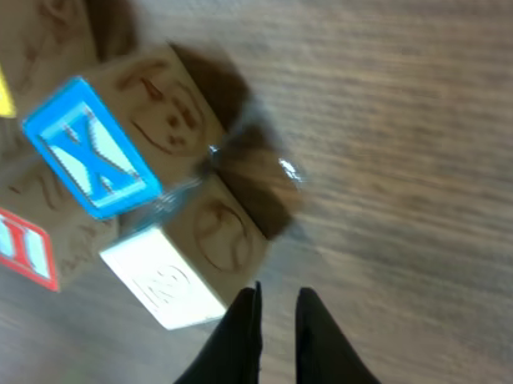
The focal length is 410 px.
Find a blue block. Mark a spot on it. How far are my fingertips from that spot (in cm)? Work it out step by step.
Where the fingertips would meet: pixel (277, 307), depth ≈ 9.5 cm
Blue block: pixel (75, 134), depth ≈ 9.1 cm
Forward = object depth - fingertip depth = 9.1 - 9.5 = -0.4 cm
Right of the fingertips ≈ -4.5 cm
Down from the fingertips ≈ -4.0 cm
Straight-line distance = √(forward² + right² + down²) = √((-0.4)² + (-4.5)² + (-4.0)²) = 6.0 cm
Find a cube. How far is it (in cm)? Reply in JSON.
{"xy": [122, 132], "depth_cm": 8.5}
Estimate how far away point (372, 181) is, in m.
0.104
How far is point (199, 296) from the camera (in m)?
0.106
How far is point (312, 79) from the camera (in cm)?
9.7
